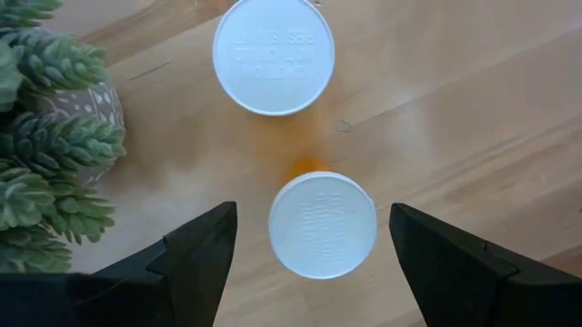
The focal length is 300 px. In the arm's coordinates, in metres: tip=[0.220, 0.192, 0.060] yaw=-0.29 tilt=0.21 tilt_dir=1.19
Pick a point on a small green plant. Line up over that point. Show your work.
Small green plant: pixel (45, 136)
Going straight down, the gripper lands at: (318, 212)
Error right in the image ≈ -0.090 m
Error up in the image ≈ 0.031 m
Image right, in the arm's axes = (cos(yaw), sin(yaw)) = (cos(-0.29), sin(-0.29)) = (0.958, -0.286)
Image up, in the arm's axes = (-sin(yaw), cos(yaw)) = (0.286, 0.958)
Move = error right * image right + error up * image up = -0.090 * (0.958, -0.286) + 0.031 * (0.286, 0.958) = (-0.077, 0.055) m
Goal = tip + move = (0.220, 0.192) + (-0.077, 0.055) = (0.143, 0.247) m
Length of the move = sqrt((-0.077)^2 + 0.055^2) = 0.095 m
Lined up before moving (within 0.02 m)? 0.095 >= 0.02, so no
